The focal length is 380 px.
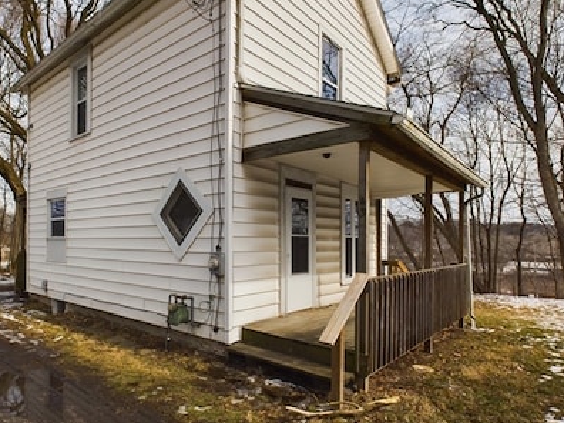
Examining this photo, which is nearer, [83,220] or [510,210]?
[83,220]

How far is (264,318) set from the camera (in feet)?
16.9

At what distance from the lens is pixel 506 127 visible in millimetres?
18239

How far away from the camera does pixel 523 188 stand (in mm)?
18684

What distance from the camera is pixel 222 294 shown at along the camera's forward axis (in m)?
4.63

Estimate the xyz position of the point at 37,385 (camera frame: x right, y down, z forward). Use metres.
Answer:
(-2.65, 1.88, 3.71)

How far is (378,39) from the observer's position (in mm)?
9419

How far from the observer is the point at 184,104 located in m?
5.25

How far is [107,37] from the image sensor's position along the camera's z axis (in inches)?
261

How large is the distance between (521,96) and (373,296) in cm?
1361

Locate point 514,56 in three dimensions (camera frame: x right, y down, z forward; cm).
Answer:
(799, -540, 1469)

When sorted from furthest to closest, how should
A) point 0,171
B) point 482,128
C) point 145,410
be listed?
point 482,128, point 0,171, point 145,410

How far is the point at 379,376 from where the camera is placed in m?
4.35

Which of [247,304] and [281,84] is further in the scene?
[281,84]

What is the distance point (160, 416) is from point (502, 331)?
20.3 ft

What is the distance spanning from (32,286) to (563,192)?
18347 mm

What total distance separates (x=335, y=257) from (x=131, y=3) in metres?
5.46

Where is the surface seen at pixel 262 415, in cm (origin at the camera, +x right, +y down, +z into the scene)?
(-19, 181, 328)

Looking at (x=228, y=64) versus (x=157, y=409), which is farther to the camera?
(x=228, y=64)

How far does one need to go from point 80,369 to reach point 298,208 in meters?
3.76

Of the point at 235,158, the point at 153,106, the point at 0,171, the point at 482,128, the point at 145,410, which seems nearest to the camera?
the point at 145,410

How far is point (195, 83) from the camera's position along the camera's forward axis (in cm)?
514

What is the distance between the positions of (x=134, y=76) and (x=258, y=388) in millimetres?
5066
